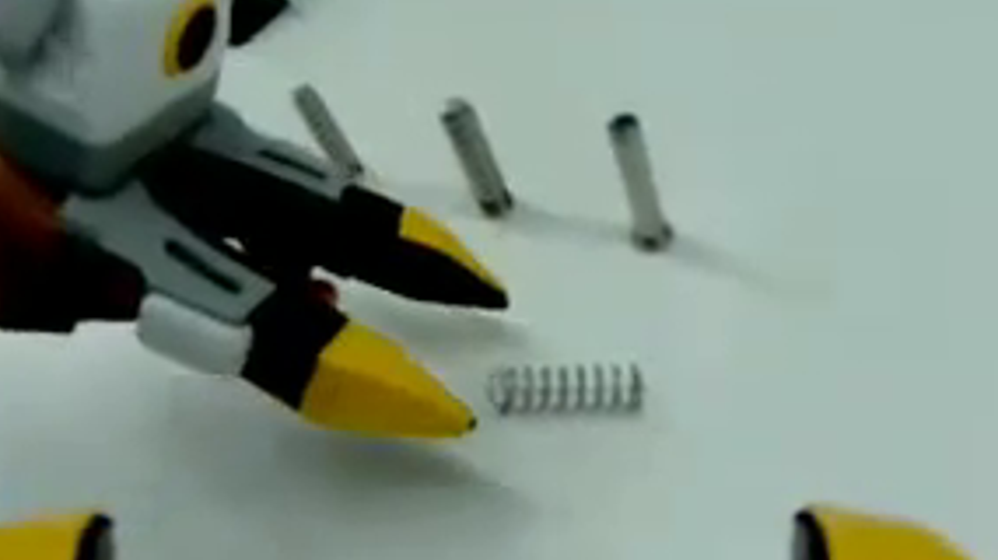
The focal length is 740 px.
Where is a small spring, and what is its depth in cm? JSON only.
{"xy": [611, 386], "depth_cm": 23.2}
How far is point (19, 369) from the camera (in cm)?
37.1
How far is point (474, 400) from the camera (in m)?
0.253
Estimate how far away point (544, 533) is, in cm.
20.4
